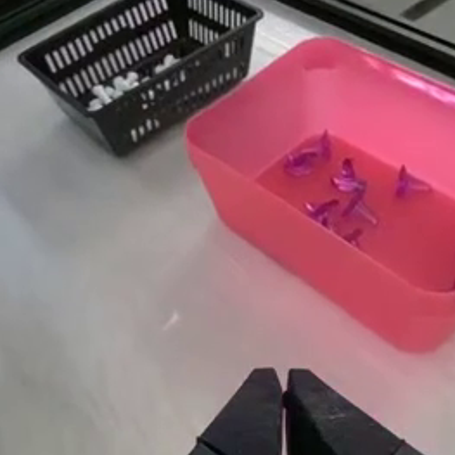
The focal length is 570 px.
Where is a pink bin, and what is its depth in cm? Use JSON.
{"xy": [358, 92], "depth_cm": 35.7}
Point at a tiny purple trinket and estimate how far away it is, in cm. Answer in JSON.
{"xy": [409, 182], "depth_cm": 35.2}
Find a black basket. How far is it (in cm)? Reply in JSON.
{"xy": [198, 30], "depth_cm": 47.0}
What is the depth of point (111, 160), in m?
0.417
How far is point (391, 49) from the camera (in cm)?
44.7
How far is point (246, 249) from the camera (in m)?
0.351
